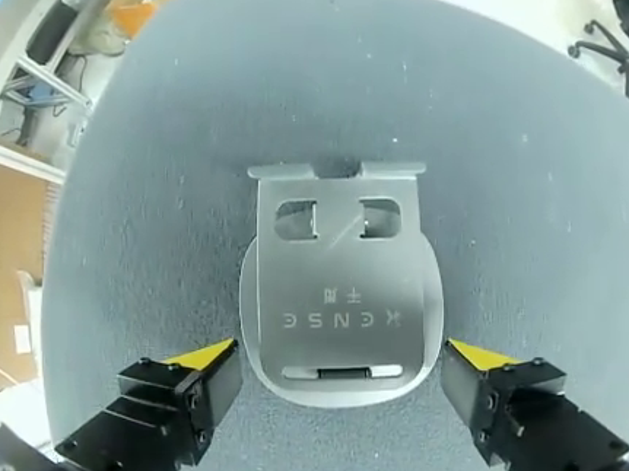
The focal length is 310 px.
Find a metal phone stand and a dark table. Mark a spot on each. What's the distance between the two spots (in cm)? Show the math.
Metal phone stand: at (337, 273), depth ≈ 10.7 cm
Dark table: at (561, 213), depth ≈ 12.9 cm
Offset across the image ≈ 11.8 cm
Depth offset = 12.9 − 10.7 = 2.2 cm
Distance = √(offset across the image² + depth offset²) = √(11.8² + 2.2²) = 12.0 cm
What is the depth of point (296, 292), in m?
0.106
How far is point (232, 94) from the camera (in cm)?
13.5
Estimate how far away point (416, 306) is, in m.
0.106
